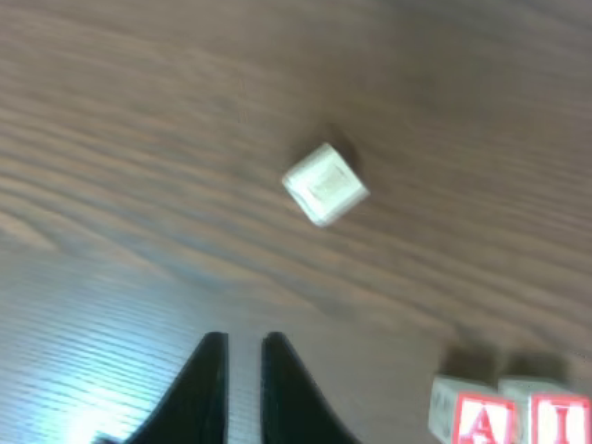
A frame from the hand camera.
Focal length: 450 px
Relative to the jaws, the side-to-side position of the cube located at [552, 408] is 15.9 centimetres right.
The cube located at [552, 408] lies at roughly 22.6 centimetres from the camera.
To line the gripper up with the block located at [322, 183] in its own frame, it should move 4.4 centimetres right and 2.9 centimetres down.
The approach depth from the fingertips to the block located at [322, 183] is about 15.0 centimetres.
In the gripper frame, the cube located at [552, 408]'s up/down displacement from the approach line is 12.5 centimetres down.
